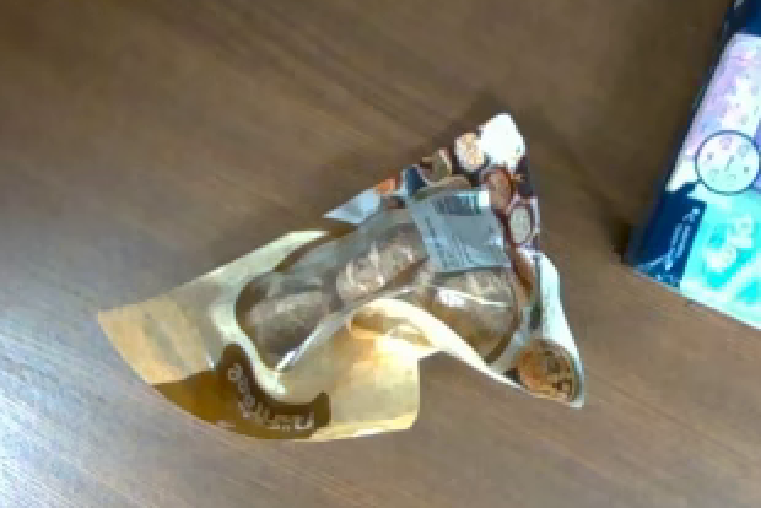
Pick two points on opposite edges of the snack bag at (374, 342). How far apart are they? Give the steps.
Physical size ≈ 16.3 cm
Edges: (215, 421), (545, 258)
Size in the image = sqrt((545 - 215)^2 + (421 - 258)^2) = 368 px
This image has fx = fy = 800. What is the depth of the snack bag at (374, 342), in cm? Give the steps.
Depth = focal length * physical size / size in the image = 800 * 16.3 / 368 = 35.4 cm
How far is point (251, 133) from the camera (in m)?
0.402
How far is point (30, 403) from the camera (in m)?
0.411
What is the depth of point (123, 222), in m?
0.407
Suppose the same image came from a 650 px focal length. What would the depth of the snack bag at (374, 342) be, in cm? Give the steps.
Depth = focal length * physical size / size in the image = 650 * 16.3 / 368 = 28.8 cm
